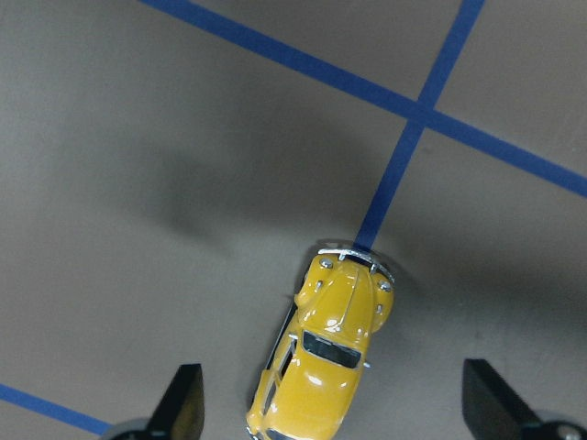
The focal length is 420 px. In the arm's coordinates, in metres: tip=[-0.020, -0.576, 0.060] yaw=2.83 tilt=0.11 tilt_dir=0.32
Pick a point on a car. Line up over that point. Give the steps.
Car: pixel (343, 302)
Where the gripper would land: (329, 329)
Offset right in the picture ≈ 0.006 m
Offset up in the picture ≈ 0.010 m
Picture right, in the arm's axes = (cos(yaw), sin(yaw)) = (cos(2.83), sin(2.83)) = (-0.952, 0.307)
Picture up, in the arm's axes = (-sin(yaw), cos(yaw)) = (-0.307, -0.952)
Move = offset right × picture right + offset up × picture up = 0.006 × (-0.952, 0.307) + 0.010 × (-0.307, -0.952) = (-0.009, -0.008) m
Target = tip + move = (-0.020, -0.576) + (-0.009, -0.008) = (-0.029, -0.584) m
Length of the move = √((-0.009)² + (-0.008)²) = 0.012 m
Lined up to begin with (within 0.02 m)? 0.012 < 0.02, so yes
